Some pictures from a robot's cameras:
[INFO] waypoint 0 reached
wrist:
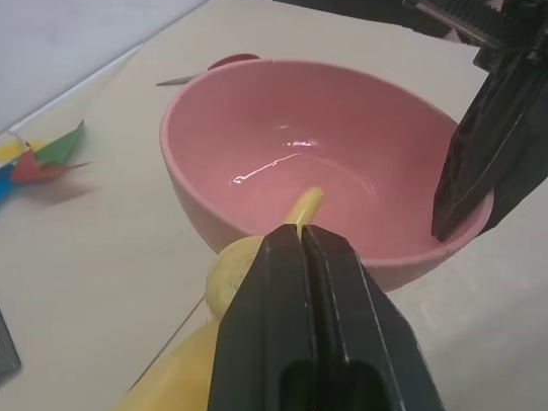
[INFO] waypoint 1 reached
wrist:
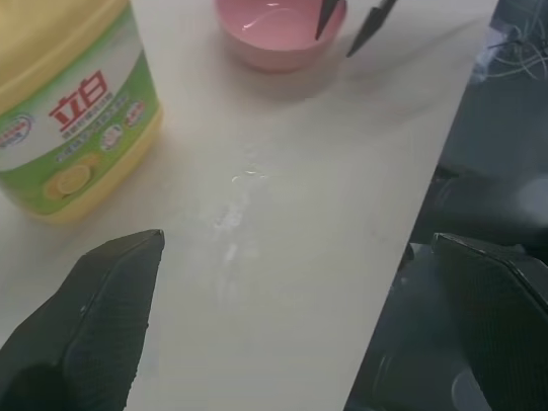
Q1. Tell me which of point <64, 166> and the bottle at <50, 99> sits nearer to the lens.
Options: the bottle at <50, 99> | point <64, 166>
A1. the bottle at <50, 99>

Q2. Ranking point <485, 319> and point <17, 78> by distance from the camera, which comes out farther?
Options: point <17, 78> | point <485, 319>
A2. point <17, 78>

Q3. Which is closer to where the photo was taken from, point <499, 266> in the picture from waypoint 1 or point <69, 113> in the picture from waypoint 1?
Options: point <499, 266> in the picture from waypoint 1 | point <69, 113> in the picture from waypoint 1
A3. point <499, 266> in the picture from waypoint 1

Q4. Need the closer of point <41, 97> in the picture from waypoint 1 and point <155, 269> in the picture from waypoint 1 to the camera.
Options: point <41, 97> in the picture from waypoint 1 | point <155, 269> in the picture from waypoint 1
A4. point <155, 269> in the picture from waypoint 1

